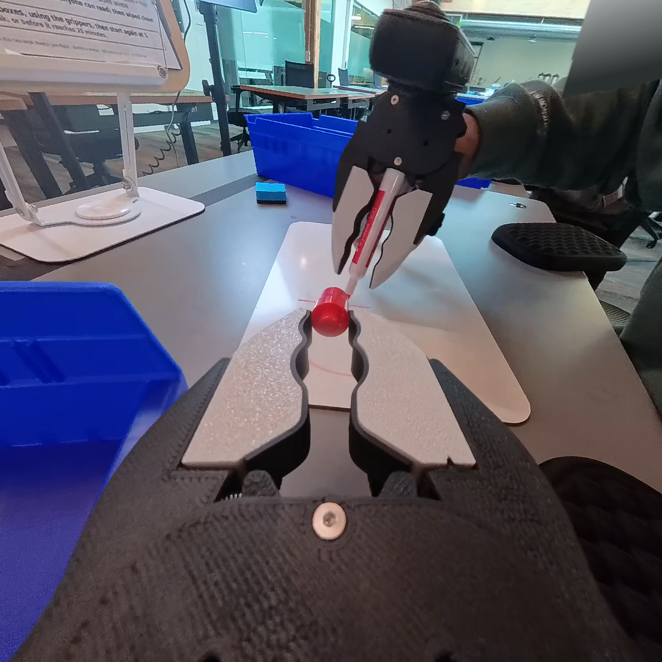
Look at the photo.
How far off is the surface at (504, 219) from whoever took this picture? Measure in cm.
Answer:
52.7 centimetres
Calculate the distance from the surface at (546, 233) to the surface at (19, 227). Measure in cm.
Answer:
72.3 centimetres
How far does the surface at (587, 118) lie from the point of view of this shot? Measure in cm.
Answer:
26.3 centimetres
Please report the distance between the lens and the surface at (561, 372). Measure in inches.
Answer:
9.5 inches
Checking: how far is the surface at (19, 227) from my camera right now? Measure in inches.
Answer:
13.3 inches
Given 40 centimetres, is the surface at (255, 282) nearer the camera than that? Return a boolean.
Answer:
true
